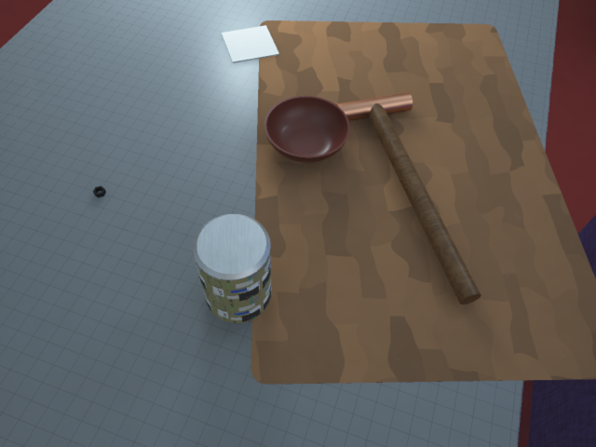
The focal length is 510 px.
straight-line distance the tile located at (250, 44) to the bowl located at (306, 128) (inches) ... 8.2
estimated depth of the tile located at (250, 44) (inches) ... 32.2
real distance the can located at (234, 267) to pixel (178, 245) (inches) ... 6.4
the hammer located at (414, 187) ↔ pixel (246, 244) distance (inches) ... 10.2
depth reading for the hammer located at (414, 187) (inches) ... 25.1
